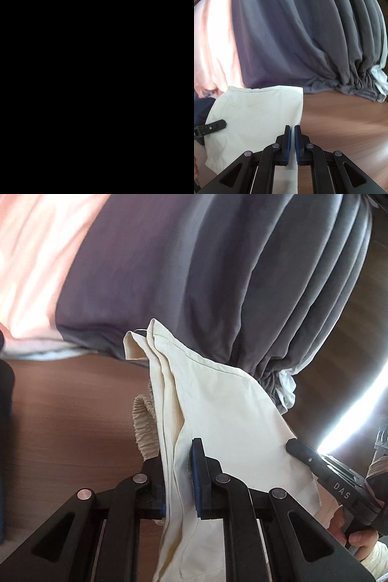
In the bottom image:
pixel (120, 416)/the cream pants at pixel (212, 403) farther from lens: pixel (120, 416)
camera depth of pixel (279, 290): 39.6 cm
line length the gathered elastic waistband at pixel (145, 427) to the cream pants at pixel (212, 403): 7.2 cm
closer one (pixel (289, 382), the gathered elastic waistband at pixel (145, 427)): the gathered elastic waistband at pixel (145, 427)
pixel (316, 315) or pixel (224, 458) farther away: pixel (316, 315)
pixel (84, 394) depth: 29.3 cm
